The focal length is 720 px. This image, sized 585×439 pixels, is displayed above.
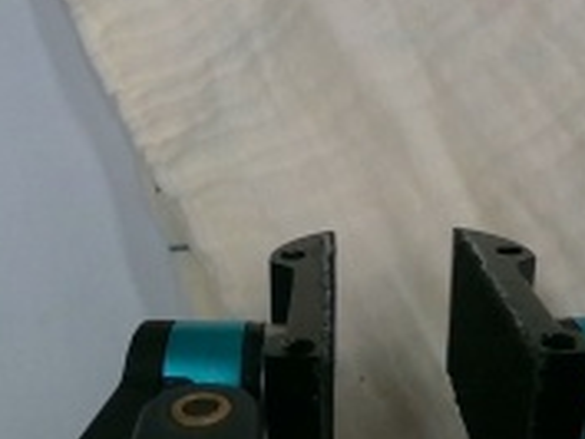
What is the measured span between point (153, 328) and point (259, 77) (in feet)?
0.294

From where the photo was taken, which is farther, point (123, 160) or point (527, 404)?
point (123, 160)

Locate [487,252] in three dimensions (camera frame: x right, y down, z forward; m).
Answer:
(0.025, 0.004, 0.090)

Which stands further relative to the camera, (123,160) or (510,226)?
(123,160)

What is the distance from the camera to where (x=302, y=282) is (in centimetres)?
8.5

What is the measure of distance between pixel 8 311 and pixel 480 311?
0.100 metres

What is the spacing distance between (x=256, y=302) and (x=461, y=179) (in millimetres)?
47

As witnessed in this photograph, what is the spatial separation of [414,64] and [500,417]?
93 mm

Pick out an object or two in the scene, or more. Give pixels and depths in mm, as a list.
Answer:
- cloth (546,70): 139 mm

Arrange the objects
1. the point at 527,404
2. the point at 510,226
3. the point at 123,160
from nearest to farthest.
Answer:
the point at 527,404, the point at 510,226, the point at 123,160

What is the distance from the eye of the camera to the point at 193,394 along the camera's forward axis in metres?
0.069

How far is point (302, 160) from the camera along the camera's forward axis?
14.8 cm

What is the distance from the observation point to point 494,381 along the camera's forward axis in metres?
0.080

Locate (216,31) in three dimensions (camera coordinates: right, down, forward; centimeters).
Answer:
(-1.7, -4.3, 17.0)

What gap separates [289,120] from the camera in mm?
153

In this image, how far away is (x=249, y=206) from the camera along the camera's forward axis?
145 mm

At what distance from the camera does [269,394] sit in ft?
0.233

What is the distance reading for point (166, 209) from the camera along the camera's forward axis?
149 mm
